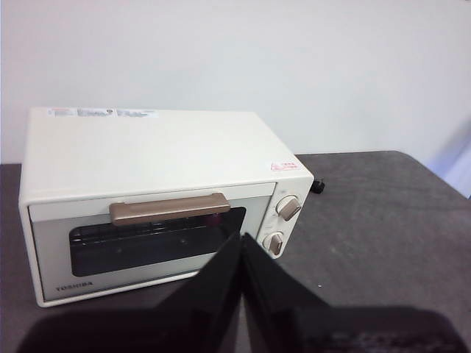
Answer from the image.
Say whether the arm needs to shift left or right to align with the oven at (155, 147).
Answer: Left
how far ahead of the gripper tips is the oven at (155, 147) along its axis
Answer: 13.1 inches
